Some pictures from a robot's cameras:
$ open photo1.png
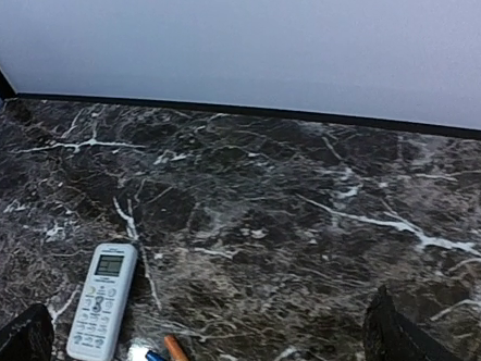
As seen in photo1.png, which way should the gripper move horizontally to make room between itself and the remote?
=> right
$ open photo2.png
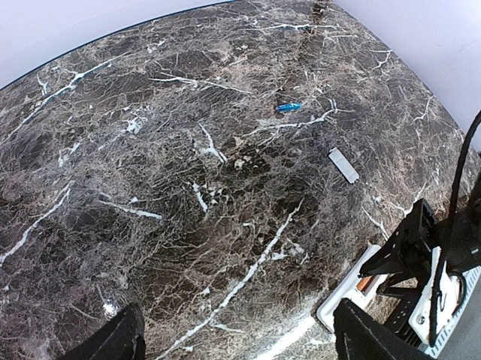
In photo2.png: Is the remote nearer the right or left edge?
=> right
